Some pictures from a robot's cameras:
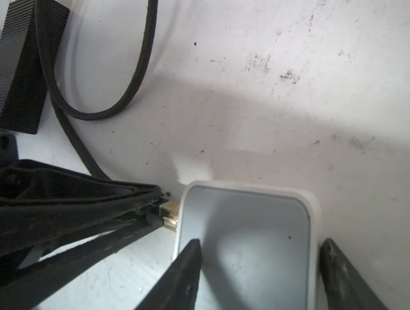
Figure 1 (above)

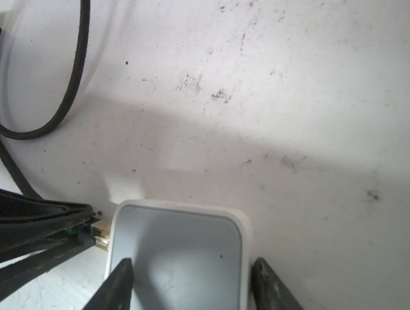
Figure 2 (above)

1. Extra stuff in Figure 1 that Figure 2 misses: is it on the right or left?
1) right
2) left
2
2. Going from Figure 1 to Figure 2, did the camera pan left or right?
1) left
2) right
2
